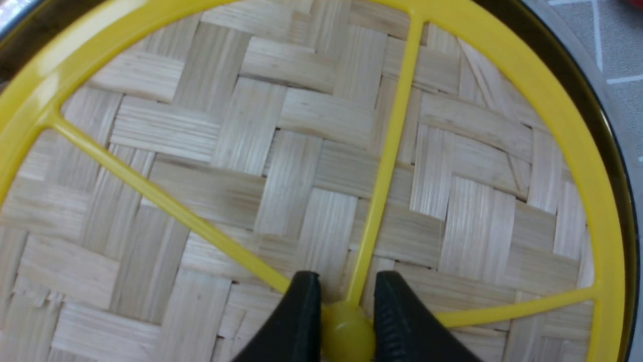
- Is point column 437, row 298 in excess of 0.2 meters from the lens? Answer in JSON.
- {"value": false}
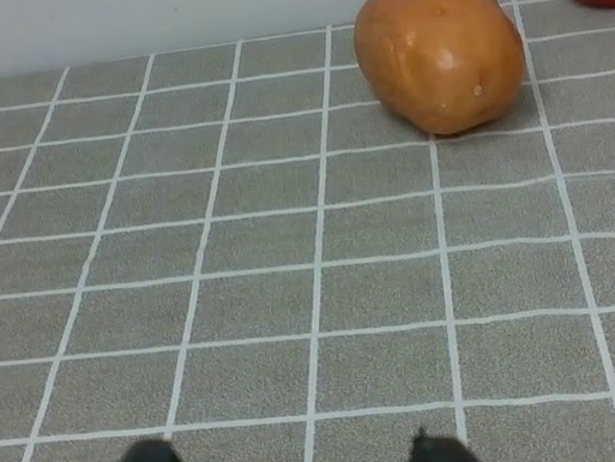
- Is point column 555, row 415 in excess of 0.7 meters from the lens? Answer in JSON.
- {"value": false}
